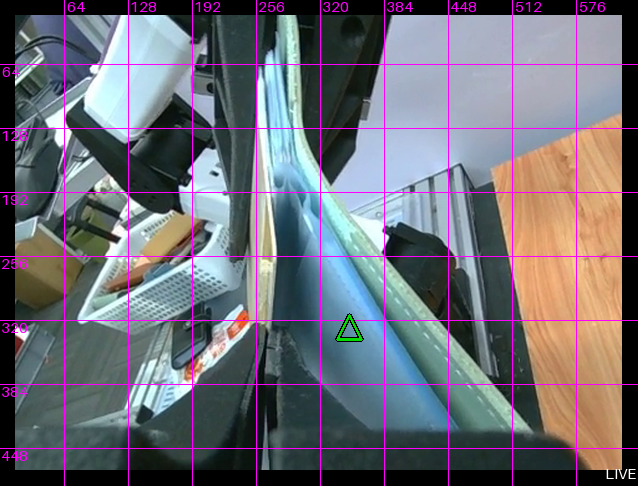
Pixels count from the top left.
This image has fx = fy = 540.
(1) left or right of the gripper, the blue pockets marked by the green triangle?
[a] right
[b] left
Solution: a
